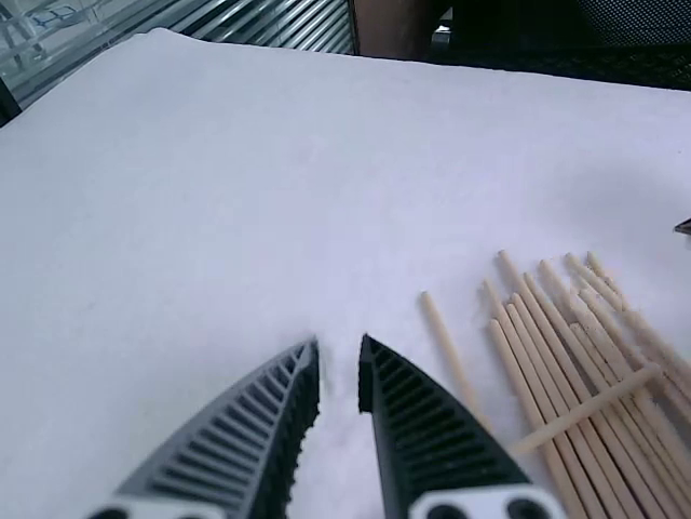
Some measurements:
Estimate the camera's range to the point at <218, 456>. Give it in cm. Answer: 9
Estimate the camera's range to the point at <44, 271>. Give it in cm. Answer: 30
Estimate the camera's range to the point at <82, 194>. Give it in cm. Answer: 35
Estimate the camera's range to the point at <13, 355>. Give it in cm. Answer: 26
Estimate the camera's range to the point at <253, 198>. Give it in cm. Answer: 33
Estimate the camera's range to the point at <184, 187>. Give it in cm. Answer: 34
how far apart the point at <184, 187> and the point at <161, 88>
Give it in cm. Answer: 16
